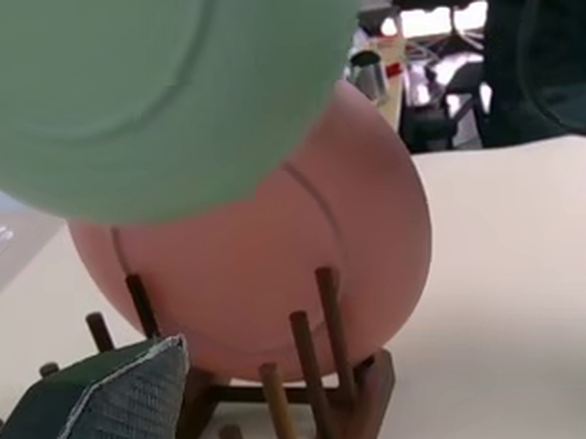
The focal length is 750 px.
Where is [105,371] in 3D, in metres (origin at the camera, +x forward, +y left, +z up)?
(0.082, 0.020, -0.016)

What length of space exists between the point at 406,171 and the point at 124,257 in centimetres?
14.4

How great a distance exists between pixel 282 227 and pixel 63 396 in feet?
0.87

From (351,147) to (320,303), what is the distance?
3.00 inches

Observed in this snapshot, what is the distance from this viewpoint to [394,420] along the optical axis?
376 mm

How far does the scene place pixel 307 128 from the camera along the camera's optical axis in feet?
0.81

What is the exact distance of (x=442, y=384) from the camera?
0.39m

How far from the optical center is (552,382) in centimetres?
37.4

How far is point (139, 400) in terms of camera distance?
0.09 m

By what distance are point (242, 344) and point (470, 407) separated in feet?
0.40

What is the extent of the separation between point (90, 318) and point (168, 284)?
0.04 meters

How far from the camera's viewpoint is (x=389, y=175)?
0.33 metres

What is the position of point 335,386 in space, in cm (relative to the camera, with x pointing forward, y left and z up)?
(37.4, -2.2, -8.5)

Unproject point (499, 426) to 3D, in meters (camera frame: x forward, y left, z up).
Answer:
(0.353, -0.101, -0.102)

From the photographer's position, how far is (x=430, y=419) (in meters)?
0.37

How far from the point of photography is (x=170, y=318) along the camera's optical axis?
384 millimetres

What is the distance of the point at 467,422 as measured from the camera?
36.2 centimetres
